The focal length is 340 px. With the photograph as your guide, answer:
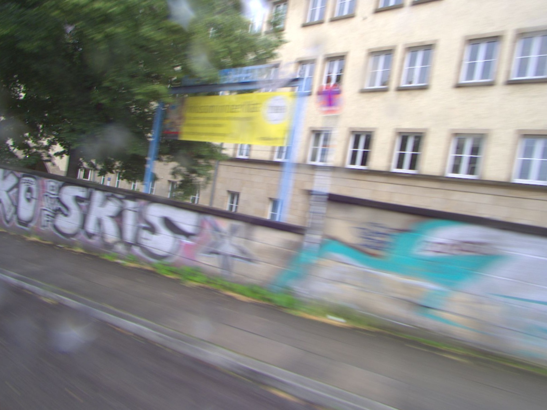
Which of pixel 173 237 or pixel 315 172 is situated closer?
pixel 173 237

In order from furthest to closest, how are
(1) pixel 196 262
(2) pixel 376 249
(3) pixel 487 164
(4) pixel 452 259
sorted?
(3) pixel 487 164 → (1) pixel 196 262 → (2) pixel 376 249 → (4) pixel 452 259

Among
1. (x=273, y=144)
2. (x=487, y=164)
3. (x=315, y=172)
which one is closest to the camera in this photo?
(x=273, y=144)

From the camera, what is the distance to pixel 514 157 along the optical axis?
1291 cm

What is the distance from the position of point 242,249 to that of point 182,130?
3926 millimetres

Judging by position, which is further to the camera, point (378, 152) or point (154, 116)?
point (378, 152)

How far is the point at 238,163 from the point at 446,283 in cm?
1795

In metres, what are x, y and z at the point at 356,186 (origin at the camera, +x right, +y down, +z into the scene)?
(4.06, -0.86, 16.55)

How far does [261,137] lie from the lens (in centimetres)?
671

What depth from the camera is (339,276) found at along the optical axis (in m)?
4.80

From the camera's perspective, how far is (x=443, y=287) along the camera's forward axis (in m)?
4.21

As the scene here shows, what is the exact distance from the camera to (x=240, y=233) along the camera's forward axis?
5579 millimetres

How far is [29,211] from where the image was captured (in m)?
8.25

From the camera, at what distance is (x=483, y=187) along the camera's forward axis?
1328 centimetres

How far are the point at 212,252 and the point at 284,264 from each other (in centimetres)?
135

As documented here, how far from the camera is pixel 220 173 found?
22.3 metres

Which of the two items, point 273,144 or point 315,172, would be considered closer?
point 273,144

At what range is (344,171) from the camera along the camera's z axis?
1670 centimetres

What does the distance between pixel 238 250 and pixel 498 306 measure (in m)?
3.66

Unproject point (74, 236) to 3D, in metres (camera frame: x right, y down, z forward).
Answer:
(-4.37, 0.67, 7.41)

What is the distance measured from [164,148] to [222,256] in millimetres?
4724

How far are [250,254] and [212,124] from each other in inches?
135

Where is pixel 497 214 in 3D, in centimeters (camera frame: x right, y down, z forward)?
(868, 35, 1296)
